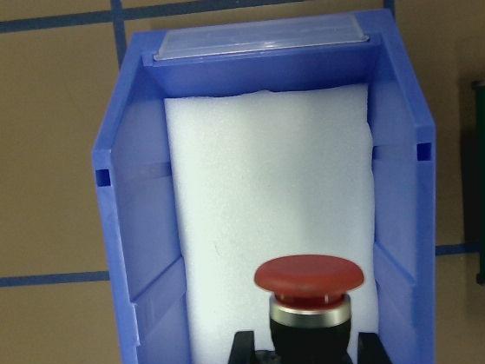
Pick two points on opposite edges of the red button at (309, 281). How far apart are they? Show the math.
True span ~ 3.9 cm
Endpoints: (255, 281), (363, 281)
Apparent span = 363 - 255 = 108 px
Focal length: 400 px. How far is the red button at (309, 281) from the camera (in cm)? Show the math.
Depth = focal length * true span / apparent span = 400 * 3.9 / 108 = 14.4 cm
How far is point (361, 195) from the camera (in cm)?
34.8
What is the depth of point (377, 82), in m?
0.31
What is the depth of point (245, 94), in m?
0.34
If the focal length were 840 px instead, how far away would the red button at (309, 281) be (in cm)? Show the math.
Depth = focal length * true span / apparent span = 840 * 3.9 / 108 = 30.3 cm
